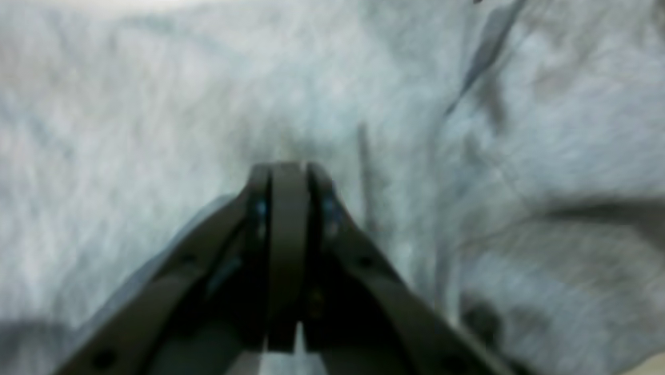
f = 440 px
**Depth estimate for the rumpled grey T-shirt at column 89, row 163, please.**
About 11.9 centimeters from the camera.

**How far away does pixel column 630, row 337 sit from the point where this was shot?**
I'd estimate 20.6 centimeters.

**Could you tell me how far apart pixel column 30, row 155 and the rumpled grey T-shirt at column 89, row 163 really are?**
1.5 centimeters

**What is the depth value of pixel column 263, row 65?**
I'd estimate 14.7 centimeters.

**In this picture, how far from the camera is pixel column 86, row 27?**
The depth is 12.3 centimeters.

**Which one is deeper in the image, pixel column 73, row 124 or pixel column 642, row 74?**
The more distant is pixel column 642, row 74.

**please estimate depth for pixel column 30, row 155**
Pixel column 30, row 155 sits about 11.2 centimeters away.

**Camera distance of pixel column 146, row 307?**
The camera is 6.9 centimeters from pixel column 146, row 307.

